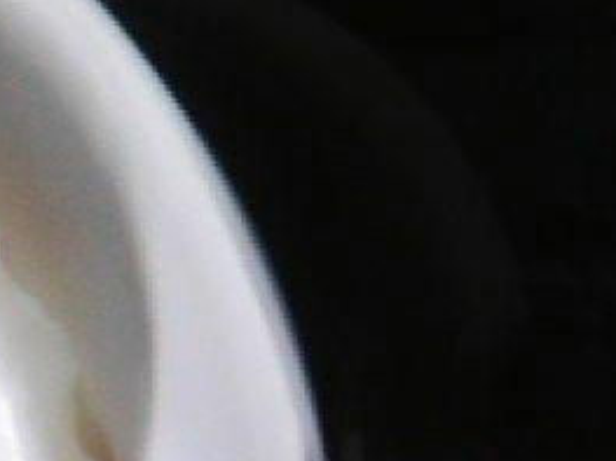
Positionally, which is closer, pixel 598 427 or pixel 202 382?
pixel 202 382

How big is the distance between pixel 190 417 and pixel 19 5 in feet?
0.155

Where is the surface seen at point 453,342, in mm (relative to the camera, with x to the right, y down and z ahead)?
(21, 16, 164)

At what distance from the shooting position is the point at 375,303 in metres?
0.170

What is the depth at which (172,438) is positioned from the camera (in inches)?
5.00

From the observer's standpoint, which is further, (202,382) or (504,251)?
(504,251)

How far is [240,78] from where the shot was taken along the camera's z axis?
0.577 ft

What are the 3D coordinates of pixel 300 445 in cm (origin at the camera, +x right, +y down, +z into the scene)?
(-0.1, 2.2, 11.6)

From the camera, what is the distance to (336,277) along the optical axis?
17.3cm

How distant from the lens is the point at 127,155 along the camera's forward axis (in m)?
0.123

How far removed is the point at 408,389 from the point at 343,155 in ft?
0.119

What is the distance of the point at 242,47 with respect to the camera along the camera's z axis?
0.173 meters

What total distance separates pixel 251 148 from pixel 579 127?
1.96 inches

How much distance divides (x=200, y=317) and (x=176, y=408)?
1.1cm

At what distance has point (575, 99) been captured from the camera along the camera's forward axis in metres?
0.158

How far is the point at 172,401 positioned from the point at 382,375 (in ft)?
0.160

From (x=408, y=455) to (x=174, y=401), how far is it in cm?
5.2

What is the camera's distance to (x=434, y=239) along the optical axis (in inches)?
6.53

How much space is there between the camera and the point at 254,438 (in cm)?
12.0

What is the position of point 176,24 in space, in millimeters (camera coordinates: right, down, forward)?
(-20, -31, 176)
